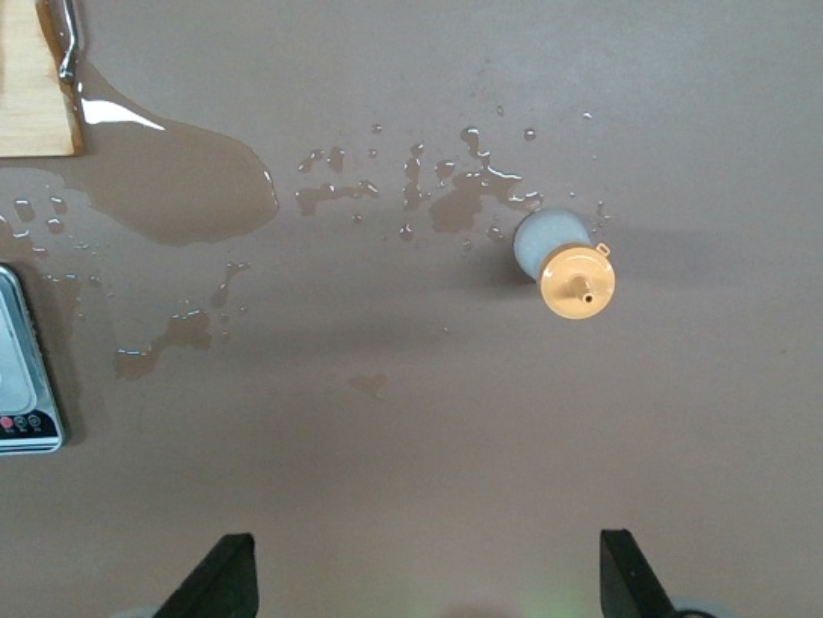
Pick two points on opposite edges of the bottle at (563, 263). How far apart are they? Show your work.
Physical size ≈ 4.7 cm
Opposite edges: (538, 282), (592, 243)
Size in the image = sqrt((592 - 538)^2 + (282 - 243)^2) = 67 px
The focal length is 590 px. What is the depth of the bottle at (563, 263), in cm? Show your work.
Depth = focal length * physical size / size in the image = 590 * 4.7 / 67 = 41.4 cm
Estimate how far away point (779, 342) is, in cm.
59.7
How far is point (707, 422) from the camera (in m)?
0.63
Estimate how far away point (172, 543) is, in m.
0.68
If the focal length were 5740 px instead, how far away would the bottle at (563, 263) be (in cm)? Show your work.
Depth = focal length * physical size / size in the image = 5740 * 4.7 / 67 = 402.7 cm
